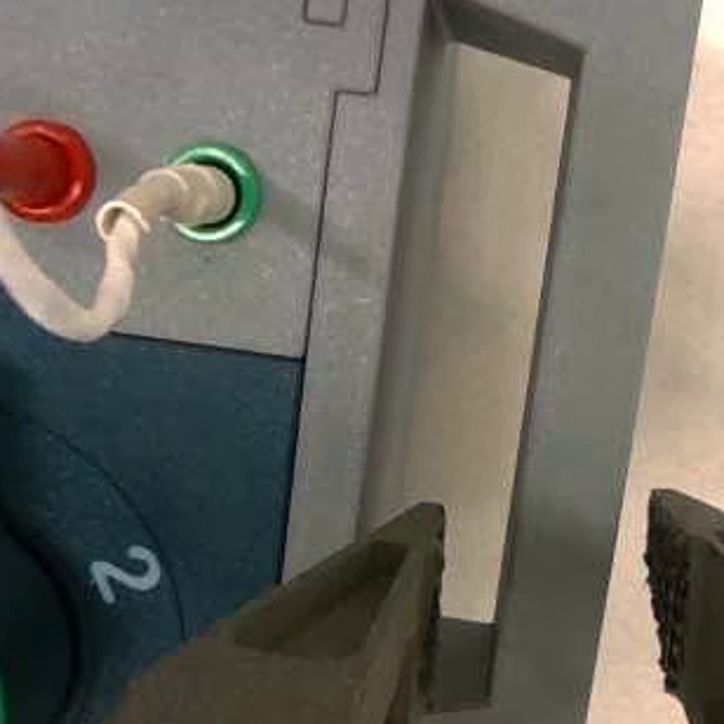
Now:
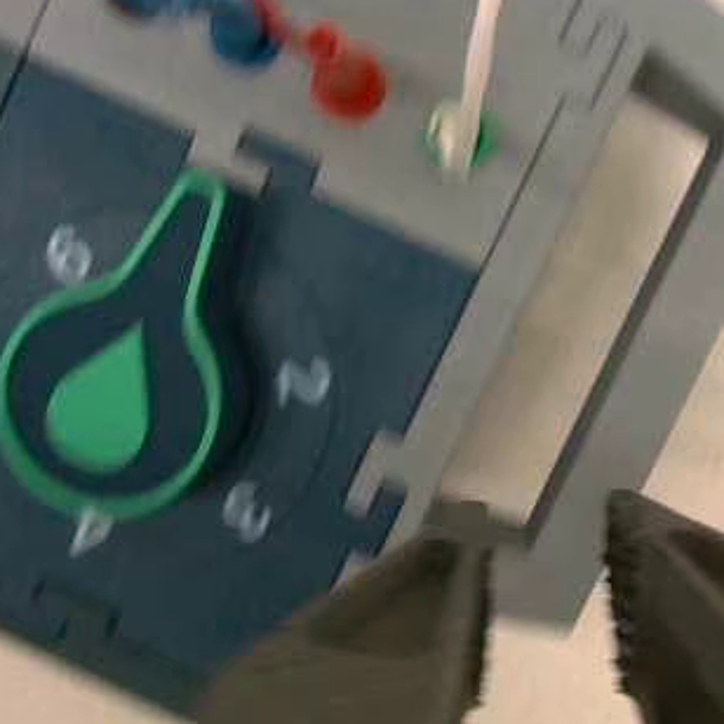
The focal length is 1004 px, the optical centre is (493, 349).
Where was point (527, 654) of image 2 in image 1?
out of view
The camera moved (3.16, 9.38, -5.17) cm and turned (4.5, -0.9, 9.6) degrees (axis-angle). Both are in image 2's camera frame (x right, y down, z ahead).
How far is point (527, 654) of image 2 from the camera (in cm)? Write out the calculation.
Same point in image 1: out of view, so can't triangulate
Estimated depth ≈ 28.8 cm
